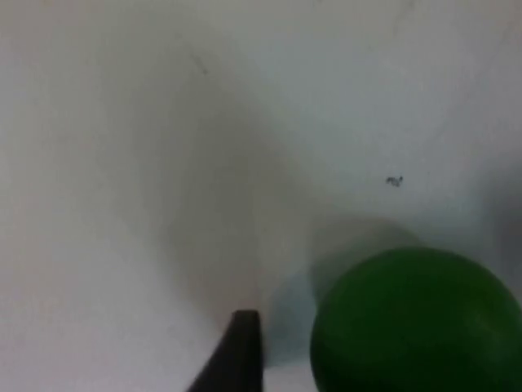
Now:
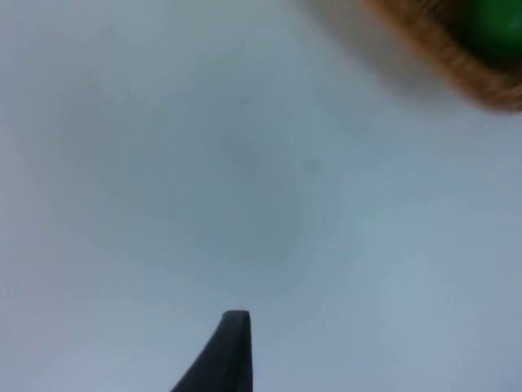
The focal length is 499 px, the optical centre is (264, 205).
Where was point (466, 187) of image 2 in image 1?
out of view
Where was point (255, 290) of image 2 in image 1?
out of view
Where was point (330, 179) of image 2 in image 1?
out of view
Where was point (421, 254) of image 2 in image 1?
out of view
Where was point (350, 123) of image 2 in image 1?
out of view
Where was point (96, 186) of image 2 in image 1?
out of view
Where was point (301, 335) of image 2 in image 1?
out of view
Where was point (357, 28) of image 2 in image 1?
out of view
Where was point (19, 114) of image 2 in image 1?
out of view
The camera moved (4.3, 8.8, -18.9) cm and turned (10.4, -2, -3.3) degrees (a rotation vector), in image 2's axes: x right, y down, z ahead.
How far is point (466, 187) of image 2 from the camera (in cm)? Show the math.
Match in image 1: out of view, so can't triangulate
Estimated depth ≈ 31.0 cm
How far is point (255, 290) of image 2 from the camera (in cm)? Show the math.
Match in image 1: out of view, so can't triangulate
Estimated depth ≈ 30.2 cm
